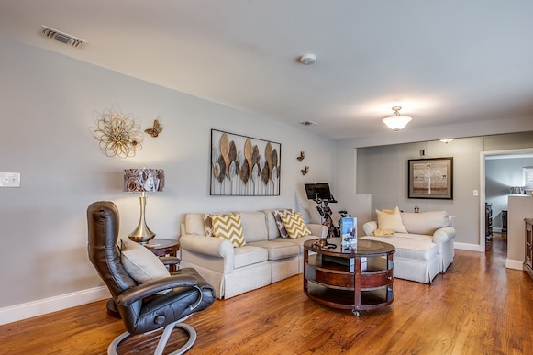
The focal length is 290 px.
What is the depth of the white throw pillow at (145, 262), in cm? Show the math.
Endpoints: (123, 240), (161, 278)
Real size ≈ 35.5 cm
Size in the image = √((161 − 123)² + (278 − 240)²) = 54 px
Depth = focal length × real size ÷ size in the image = 290 × 35.5 ÷ 54 = 190.6 cm
